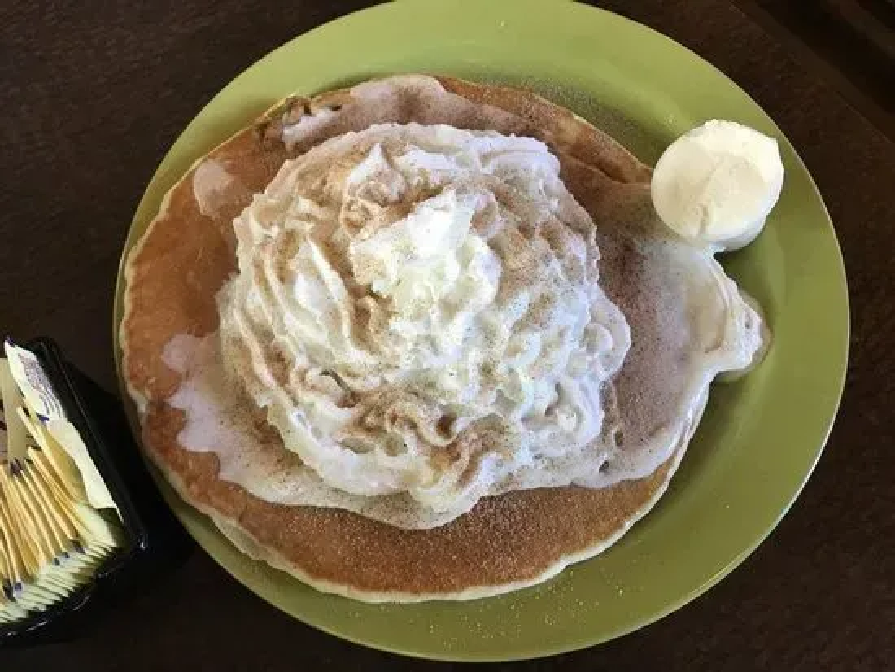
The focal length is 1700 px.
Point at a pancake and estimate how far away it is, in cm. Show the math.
Position in the image: (506, 521)
Edges: (126, 350), (746, 365)
Apparent span = √((746 - 126)² + (365 - 350)²) = 620 px
Physical span ≈ 23.0 cm
Distance = focal length · physical span / apparent span = 1700 · 23.0 / 620 = 63.1 cm
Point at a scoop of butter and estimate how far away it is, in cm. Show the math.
Position in the image: (718, 184)
Edges: (663, 220), (777, 145)
Apparent span = √((777 - 663)² + (220 - 145)²) = 136 px
Physical span ≈ 5.0 cm
Distance = focal length · physical span / apparent span = 1700 · 5.0 / 136 = 62.5 cm
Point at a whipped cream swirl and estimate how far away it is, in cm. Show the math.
Position in the image: (423, 313)
Edges: (241, 215), (602, 410)
Apparent span = √((602 - 241)² + (410 - 215)²) = 410 px
Physical span ≈ 14.4 cm
Distance = focal length · physical span / apparent span = 1700 · 14.4 / 410 = 59.7 cm
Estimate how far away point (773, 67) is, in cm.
69.8
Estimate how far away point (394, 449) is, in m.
0.601
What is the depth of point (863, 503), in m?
0.653
